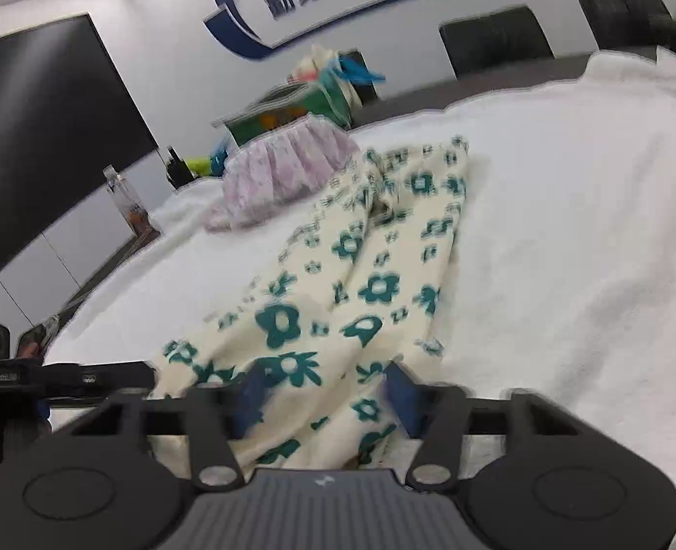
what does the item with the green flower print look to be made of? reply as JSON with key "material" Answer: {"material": "fabric"}
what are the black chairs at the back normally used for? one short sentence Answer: They are used for sitting on.
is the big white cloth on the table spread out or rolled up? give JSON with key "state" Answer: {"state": "spread out"}
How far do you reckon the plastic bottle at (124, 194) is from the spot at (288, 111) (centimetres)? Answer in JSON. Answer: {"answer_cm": 47.7}
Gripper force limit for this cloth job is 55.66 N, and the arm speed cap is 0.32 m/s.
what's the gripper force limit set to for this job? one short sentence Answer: The gripper force limit is 55.66 N.
